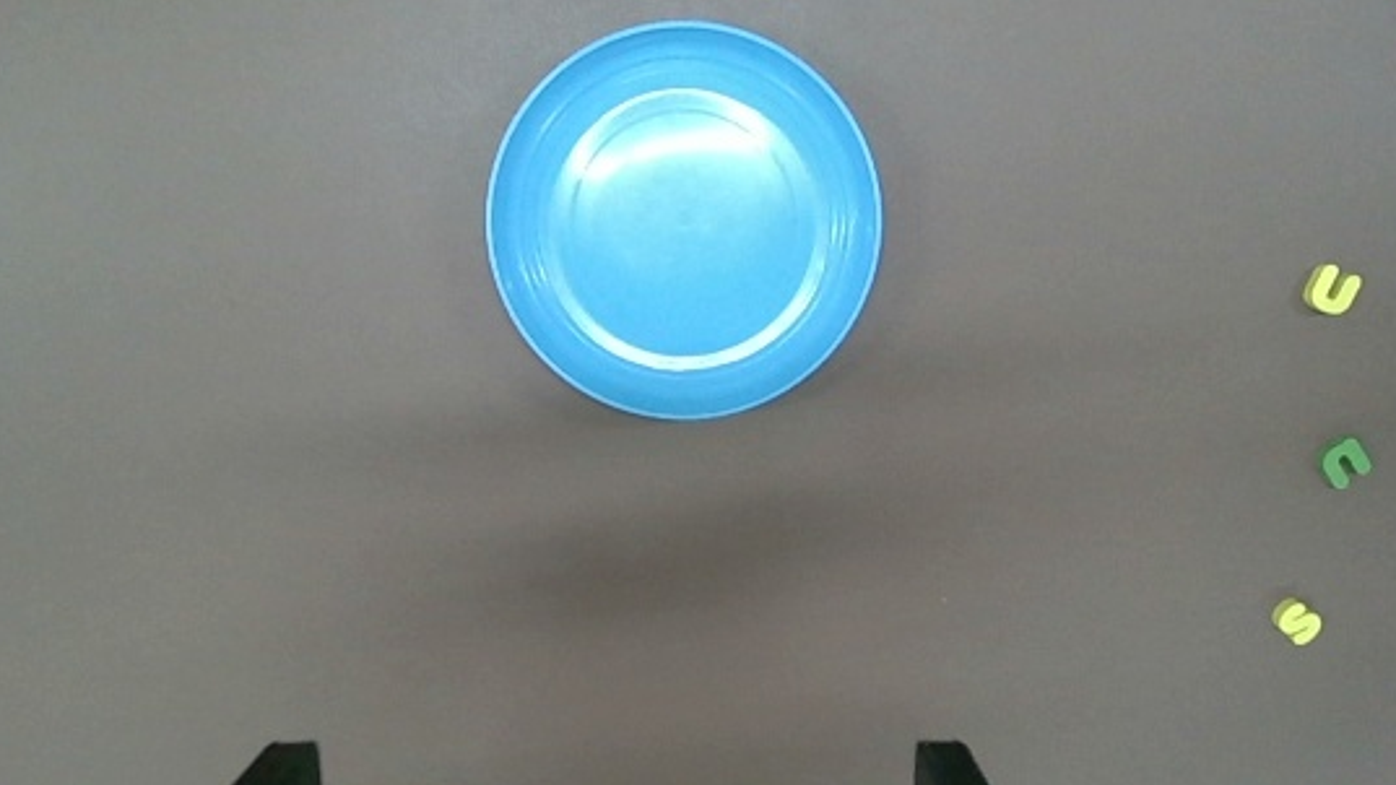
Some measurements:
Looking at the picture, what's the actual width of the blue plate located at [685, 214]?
19.6 cm
